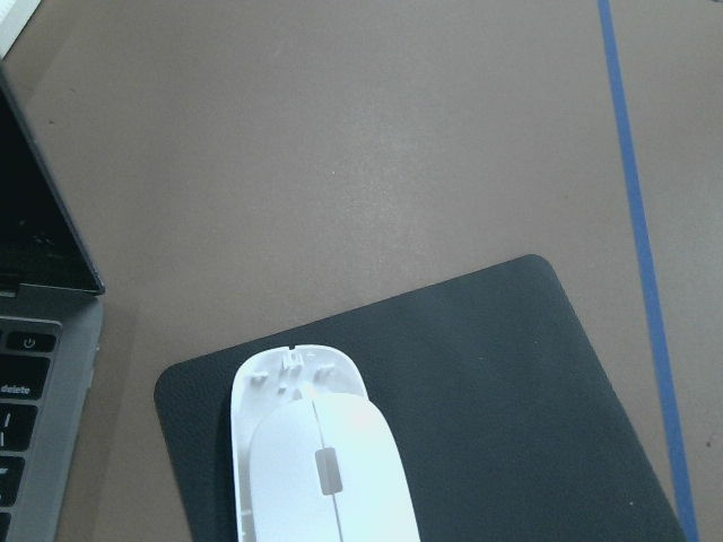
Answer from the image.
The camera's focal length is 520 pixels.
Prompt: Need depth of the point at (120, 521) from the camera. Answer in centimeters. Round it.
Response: I'd say 21 cm.

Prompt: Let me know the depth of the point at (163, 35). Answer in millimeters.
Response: The point at (163, 35) sits about 292 mm away.

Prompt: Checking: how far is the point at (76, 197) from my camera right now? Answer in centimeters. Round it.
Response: That's 25 cm.

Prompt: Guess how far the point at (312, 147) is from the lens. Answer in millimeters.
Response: Close to 291 mm.

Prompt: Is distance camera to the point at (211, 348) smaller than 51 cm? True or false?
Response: True.

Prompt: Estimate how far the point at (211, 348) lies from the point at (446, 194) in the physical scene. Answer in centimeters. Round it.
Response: Roughly 16 cm.

